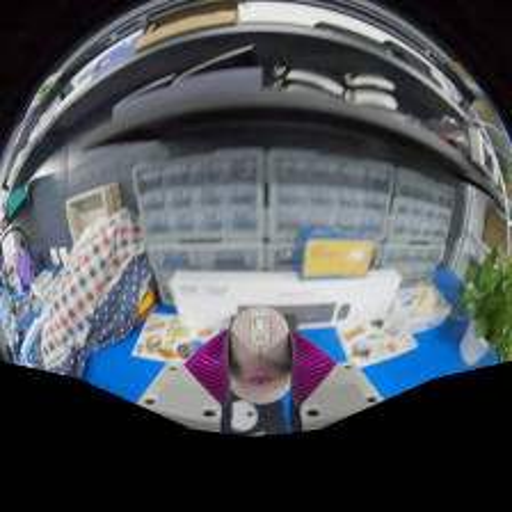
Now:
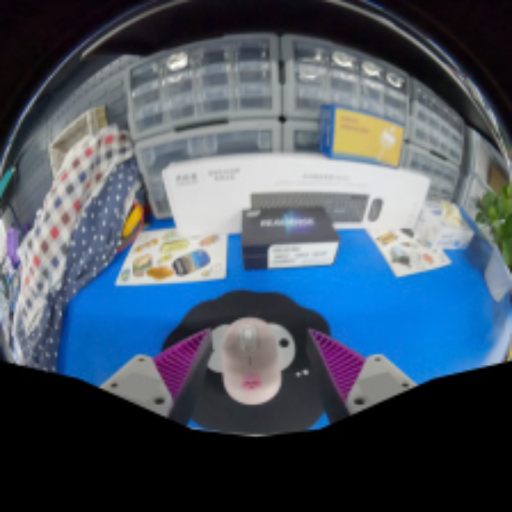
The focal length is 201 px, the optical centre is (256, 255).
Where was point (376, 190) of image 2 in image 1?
[343, 298]
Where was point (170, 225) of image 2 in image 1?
[175, 312]
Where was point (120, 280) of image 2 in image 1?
[135, 351]
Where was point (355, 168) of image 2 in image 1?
[323, 285]
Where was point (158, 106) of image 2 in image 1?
[164, 217]
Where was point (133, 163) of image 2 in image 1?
[145, 258]
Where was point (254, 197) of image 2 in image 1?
[240, 307]
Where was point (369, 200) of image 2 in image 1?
[336, 306]
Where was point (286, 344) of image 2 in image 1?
[251, 415]
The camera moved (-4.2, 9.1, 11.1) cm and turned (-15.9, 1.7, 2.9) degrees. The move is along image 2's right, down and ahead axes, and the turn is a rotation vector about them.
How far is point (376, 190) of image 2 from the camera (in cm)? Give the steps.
Same point in image 1: (343, 298)
Lens distortion: too large to triangulate
Depth by eye ~ 31.3 cm
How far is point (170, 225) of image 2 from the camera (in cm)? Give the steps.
Same point in image 1: (175, 312)
Lens distortion: too large to triangulate
Depth by eye ~ 41.9 cm
